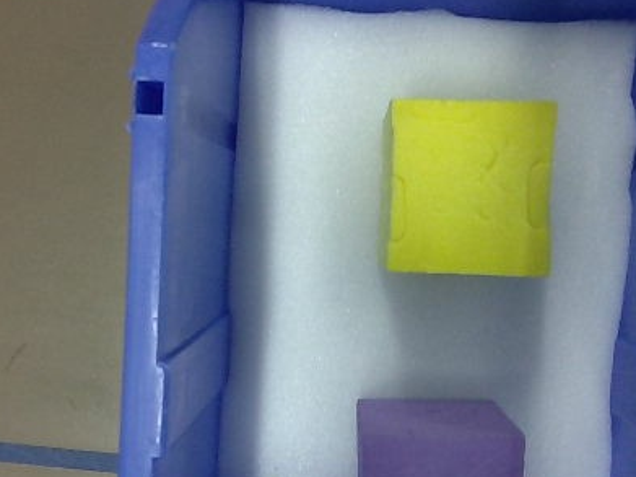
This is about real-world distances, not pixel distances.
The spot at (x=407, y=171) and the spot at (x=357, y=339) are 9 cm apart.
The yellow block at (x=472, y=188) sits 27 cm from the camera.
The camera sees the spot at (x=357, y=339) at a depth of 33 cm.
